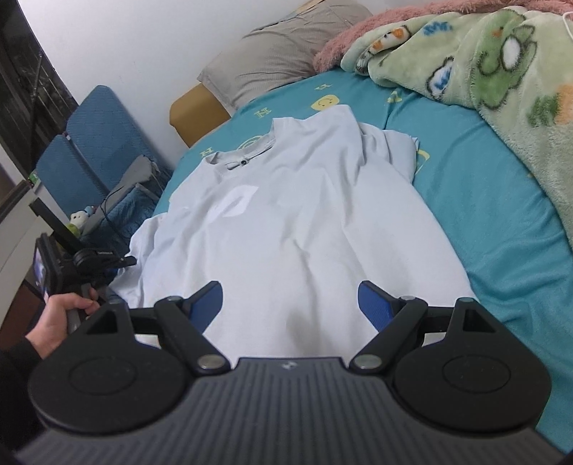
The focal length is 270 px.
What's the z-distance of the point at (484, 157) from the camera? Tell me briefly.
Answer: 24.5cm, roughly.
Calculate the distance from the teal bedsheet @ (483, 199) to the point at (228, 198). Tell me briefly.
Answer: About 34.5cm apart.
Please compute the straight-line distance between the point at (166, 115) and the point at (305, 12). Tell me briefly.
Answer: Best guess: 77.1cm.
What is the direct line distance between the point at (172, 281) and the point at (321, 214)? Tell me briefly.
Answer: approx 21.6cm
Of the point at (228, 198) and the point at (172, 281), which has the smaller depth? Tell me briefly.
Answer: The closer one is the point at (172, 281).
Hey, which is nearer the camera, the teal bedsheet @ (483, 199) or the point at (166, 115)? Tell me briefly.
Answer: The closer one is the teal bedsheet @ (483, 199).
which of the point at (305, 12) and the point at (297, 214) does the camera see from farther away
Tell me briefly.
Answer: I think the point at (305, 12).
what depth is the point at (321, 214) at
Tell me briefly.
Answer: Roughly 28.1cm from the viewpoint.
